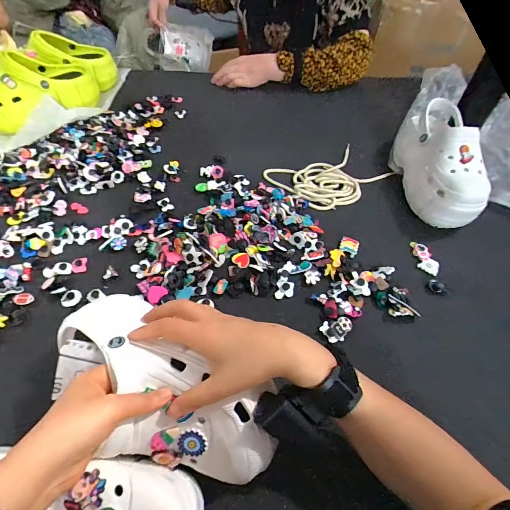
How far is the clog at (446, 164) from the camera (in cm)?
56.2
